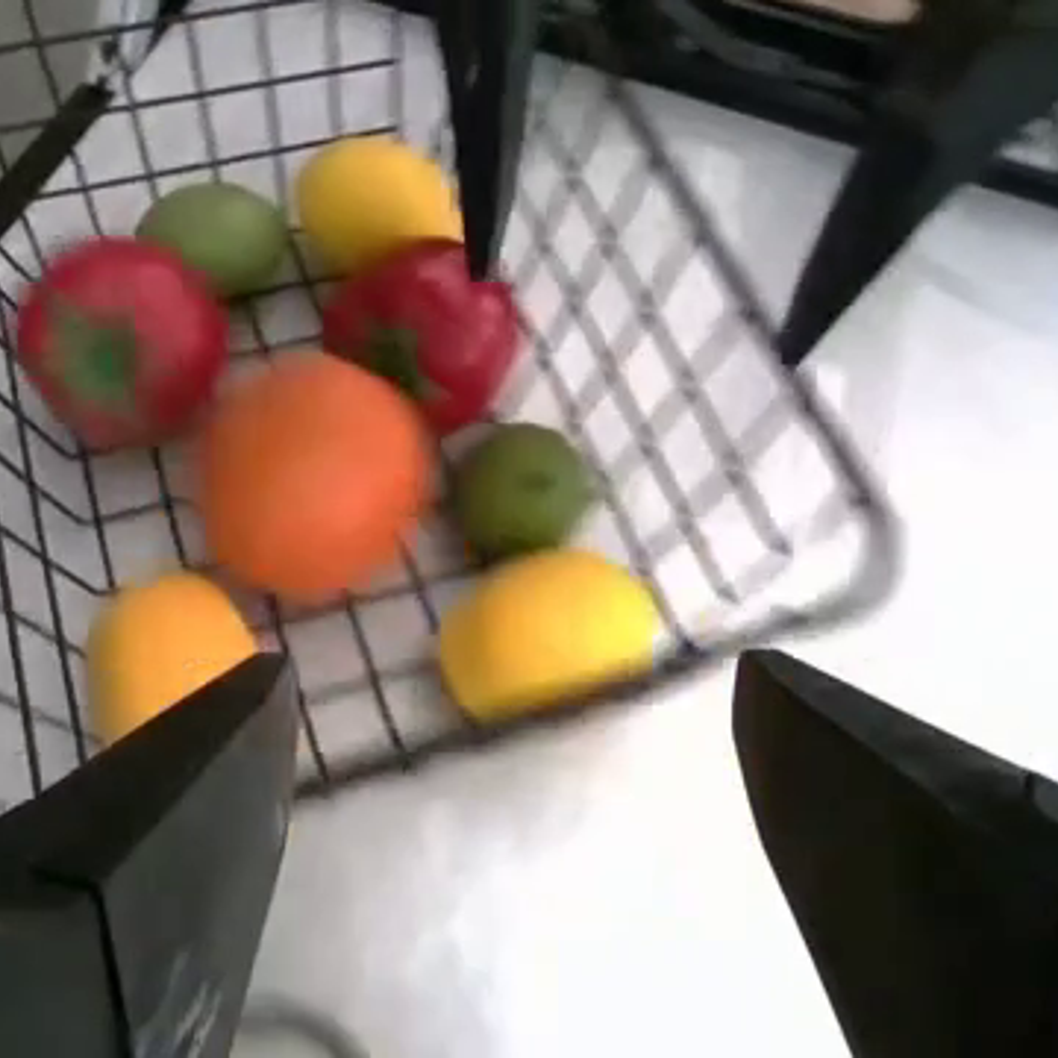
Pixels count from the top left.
Give me the width of the orange at (315, 442), please. I need it in cm.
6.7 centimetres
Quick check: how far is the orange at (315, 442) from the tomato at (119, 312) (cm)?
8.8 centimetres
